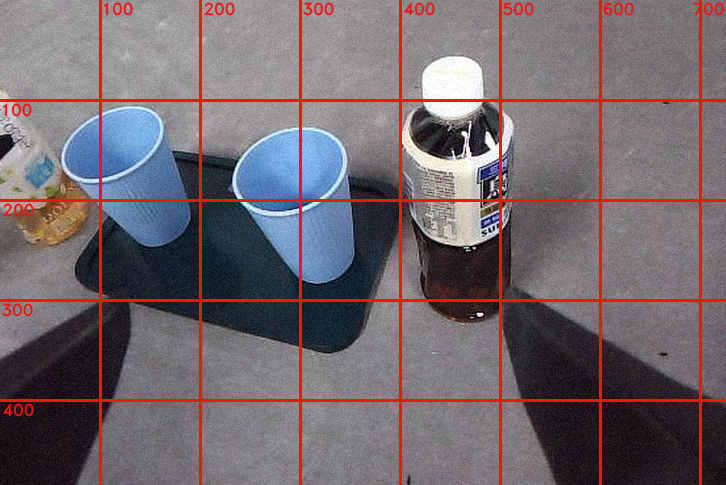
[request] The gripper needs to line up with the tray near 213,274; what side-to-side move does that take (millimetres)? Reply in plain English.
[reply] 87 mm left to line up with the tray near 213,274.
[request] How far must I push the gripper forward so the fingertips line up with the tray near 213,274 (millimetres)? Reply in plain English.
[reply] Close to 328 mm.
